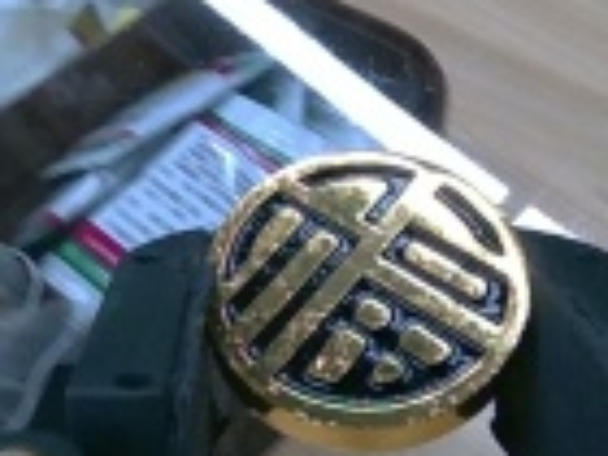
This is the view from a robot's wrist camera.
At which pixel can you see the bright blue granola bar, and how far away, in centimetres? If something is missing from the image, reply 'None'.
None
Point to the round gold knob. If something is missing from the image, reply 'None'.
366,301
camera to the surface at 545,97 distance pls
Tell me briefly.
Close to 35.3 centimeters.
How far away from the viewer does the surface at 232,45 sit? Answer in a sentence.
It's roughly 30.8 centimeters from the lens.
